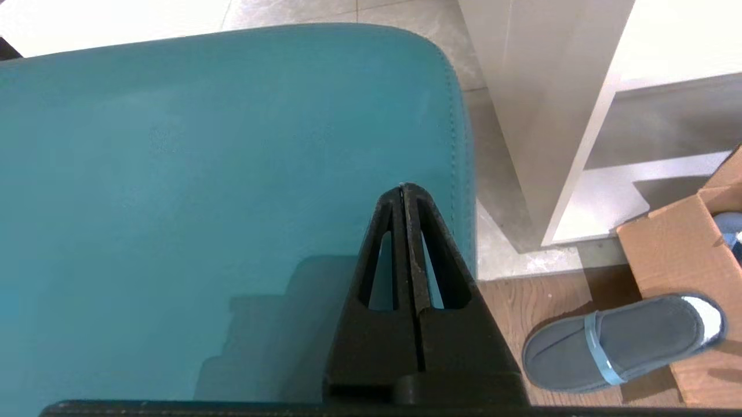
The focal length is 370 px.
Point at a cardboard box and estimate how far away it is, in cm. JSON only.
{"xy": [679, 248], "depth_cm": 55.9}
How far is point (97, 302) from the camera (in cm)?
16.9
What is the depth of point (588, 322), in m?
0.59
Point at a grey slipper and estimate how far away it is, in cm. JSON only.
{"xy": [623, 342], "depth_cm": 54.1}
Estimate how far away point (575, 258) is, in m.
0.76
